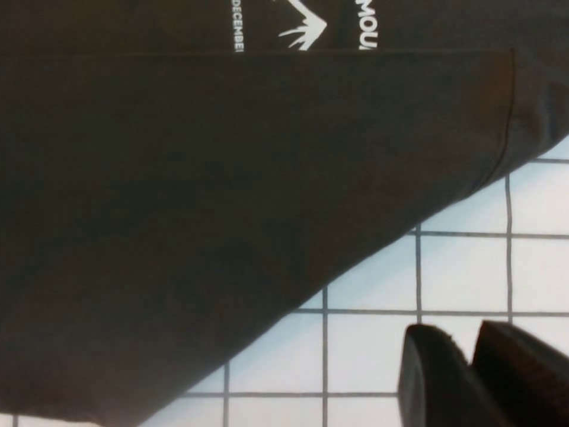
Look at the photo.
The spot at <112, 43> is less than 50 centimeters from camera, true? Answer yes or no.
Yes
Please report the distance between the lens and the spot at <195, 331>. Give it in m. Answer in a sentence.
The z-distance from the camera to the spot at <195, 331> is 0.257 meters.
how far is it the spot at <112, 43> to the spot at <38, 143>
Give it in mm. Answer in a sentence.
The distance separating the spot at <112, 43> and the spot at <38, 143> is roughly 62 millimeters.
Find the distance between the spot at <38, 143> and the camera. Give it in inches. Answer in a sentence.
The camera sees the spot at <38, 143> at a depth of 10.1 inches.
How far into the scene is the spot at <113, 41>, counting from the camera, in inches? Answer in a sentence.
The camera is separated from the spot at <113, 41> by 10.5 inches.
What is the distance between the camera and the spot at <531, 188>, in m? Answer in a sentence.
The spot at <531, 188> has a depth from the camera of 0.291 meters.
